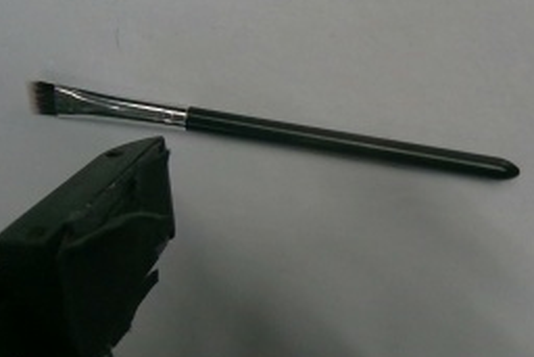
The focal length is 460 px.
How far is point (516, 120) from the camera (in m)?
0.149
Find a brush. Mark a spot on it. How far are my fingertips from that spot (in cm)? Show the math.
Where the fingertips would meet: pixel (368, 161), depth ≈ 11.2 cm
Brush: pixel (61, 101), depth ≈ 13.8 cm
Forward = object depth - fingertip depth = 13.8 - 11.2 = 2.6 cm
Right of the fingertips ≈ -9.2 cm
Down from the fingertips ≈ -1.7 cm
Total distance = √(forward² + right² + down²) = √(2.6² + (-9.2)² + (-1.7)²) = 9.7 cm
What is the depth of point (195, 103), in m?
0.142
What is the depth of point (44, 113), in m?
0.138
